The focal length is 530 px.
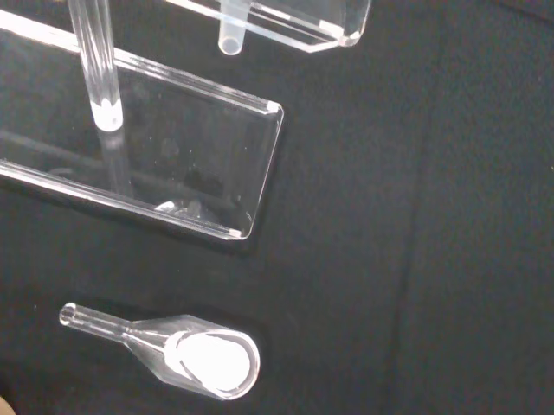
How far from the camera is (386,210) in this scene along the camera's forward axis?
0.35 metres

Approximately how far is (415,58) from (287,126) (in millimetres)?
118

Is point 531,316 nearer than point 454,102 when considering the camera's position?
Yes

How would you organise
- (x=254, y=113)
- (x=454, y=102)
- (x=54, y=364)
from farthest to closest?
1. (x=454, y=102)
2. (x=254, y=113)
3. (x=54, y=364)

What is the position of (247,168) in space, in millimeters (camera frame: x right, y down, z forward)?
(-20, -25, 332)

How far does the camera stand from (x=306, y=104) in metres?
0.36

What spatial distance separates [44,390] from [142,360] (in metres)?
0.05

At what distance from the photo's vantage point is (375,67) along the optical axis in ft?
1.25

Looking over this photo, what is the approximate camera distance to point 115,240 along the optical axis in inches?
11.82

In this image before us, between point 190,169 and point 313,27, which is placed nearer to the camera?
point 313,27

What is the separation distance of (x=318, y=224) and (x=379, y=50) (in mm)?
144

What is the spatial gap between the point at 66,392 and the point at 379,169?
0.23 meters

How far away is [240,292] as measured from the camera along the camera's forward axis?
12.09 inches

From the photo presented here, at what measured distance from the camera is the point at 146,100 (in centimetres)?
33.0

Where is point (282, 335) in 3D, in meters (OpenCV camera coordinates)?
(0.002, 0.074, 0.305)

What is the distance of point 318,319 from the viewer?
313 millimetres

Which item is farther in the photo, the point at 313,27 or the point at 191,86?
the point at 191,86

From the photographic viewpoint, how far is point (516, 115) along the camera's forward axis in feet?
1.30

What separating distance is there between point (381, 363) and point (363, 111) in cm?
16.8

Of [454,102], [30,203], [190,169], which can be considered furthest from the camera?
[454,102]

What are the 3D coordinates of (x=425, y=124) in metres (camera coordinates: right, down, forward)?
(0.103, -0.060, 0.375)

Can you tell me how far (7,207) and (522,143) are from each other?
0.34 m

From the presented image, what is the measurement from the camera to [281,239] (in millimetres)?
323
